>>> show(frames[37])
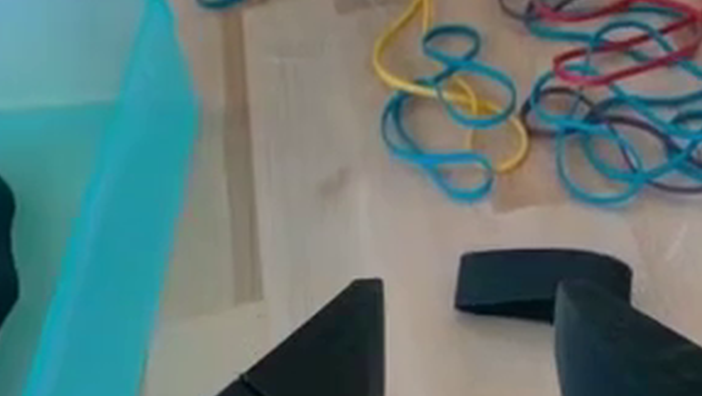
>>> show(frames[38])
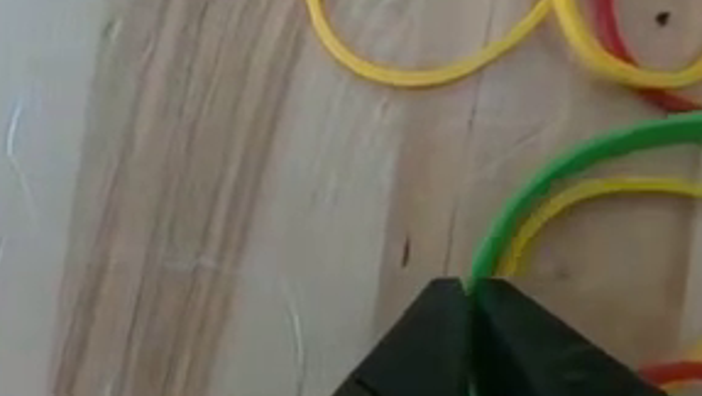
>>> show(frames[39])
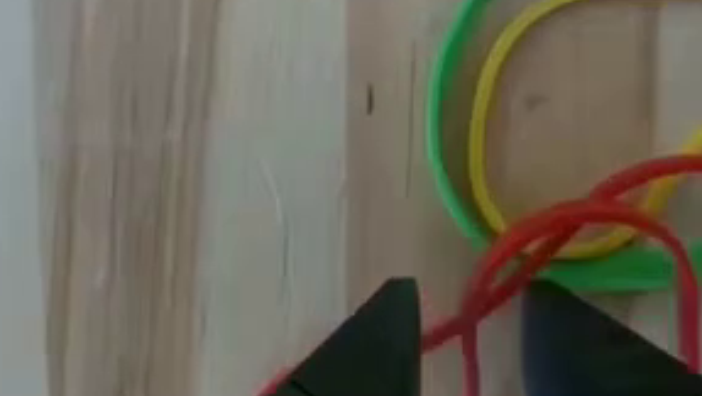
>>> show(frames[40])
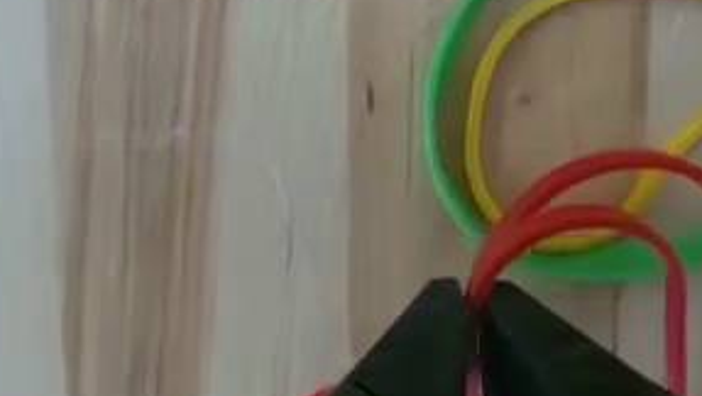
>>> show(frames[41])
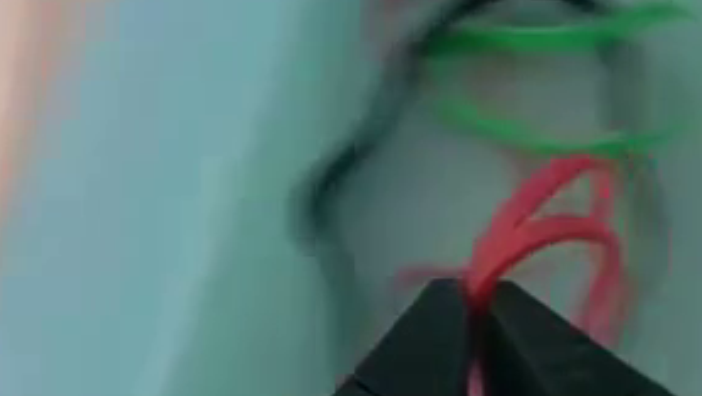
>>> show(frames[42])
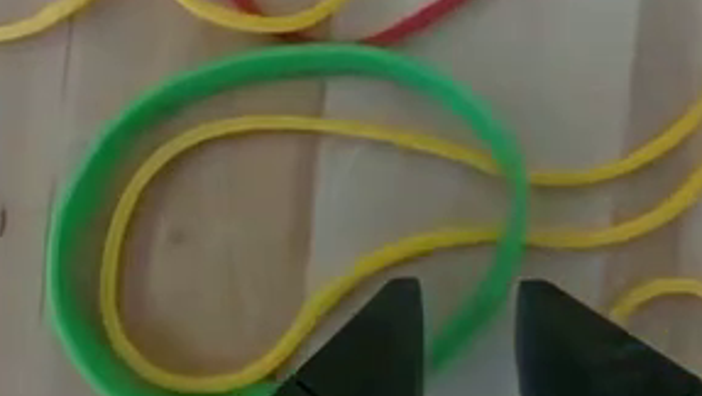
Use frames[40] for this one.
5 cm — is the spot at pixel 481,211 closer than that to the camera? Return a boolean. false
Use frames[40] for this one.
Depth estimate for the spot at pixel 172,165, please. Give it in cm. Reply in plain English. Close to 11.7 cm.
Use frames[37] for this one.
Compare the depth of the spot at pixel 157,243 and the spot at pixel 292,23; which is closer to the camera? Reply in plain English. That would be the spot at pixel 157,243.
